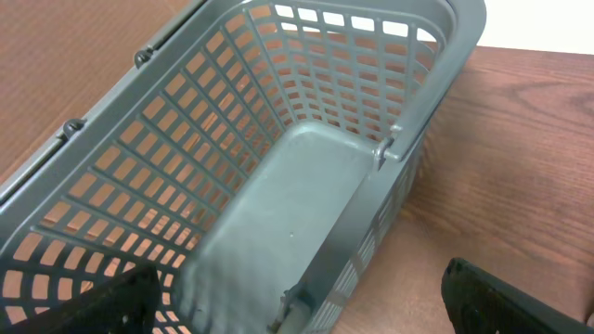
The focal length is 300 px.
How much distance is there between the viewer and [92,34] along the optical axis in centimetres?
41.7

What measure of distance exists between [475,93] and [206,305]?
0.538 metres

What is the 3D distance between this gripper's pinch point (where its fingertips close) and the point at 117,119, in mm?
295

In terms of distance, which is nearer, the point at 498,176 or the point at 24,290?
the point at 24,290

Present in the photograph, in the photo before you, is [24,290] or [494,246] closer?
[24,290]

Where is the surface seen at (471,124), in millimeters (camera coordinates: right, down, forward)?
(269, -68, 471)

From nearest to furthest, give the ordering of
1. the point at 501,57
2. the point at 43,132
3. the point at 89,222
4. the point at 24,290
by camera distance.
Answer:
the point at 24,290, the point at 89,222, the point at 43,132, the point at 501,57

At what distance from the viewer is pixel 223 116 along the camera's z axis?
1.330 feet

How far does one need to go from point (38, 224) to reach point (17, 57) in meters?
0.227

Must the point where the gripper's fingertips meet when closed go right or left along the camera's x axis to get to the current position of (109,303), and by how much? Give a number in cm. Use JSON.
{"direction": "left", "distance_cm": 4.4}

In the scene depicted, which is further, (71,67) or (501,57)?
(501,57)

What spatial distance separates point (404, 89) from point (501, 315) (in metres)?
0.298

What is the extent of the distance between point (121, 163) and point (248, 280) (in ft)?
0.759

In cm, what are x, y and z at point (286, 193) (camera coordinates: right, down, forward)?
(-2.1, 4.1, 48.1)

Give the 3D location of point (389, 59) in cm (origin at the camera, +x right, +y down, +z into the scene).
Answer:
(9.3, -11.2, 31.1)

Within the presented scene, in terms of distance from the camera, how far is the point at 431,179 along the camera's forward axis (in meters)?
0.448

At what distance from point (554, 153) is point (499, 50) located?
217 mm

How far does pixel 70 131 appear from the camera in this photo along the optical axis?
0.929 feet

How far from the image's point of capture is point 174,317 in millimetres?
435

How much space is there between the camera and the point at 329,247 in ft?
0.521

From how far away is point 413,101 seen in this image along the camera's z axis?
17.5cm

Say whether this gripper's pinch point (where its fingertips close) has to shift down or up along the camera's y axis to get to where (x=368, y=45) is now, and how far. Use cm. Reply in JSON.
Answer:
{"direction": "up", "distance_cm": 16.9}

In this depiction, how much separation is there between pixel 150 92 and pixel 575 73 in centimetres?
60.4

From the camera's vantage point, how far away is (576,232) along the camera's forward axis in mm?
361

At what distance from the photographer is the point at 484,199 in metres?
0.411

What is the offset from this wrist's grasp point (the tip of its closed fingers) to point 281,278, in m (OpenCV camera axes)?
(-0.024, 0.121, 0.324)

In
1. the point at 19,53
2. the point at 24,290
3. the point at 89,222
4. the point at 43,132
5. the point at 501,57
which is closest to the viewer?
the point at 24,290
